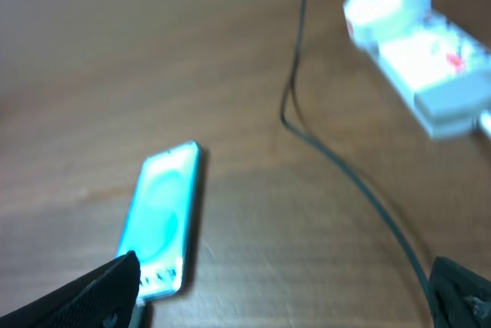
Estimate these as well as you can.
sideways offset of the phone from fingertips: 4.1 in to the left.
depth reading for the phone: 9.6 in.
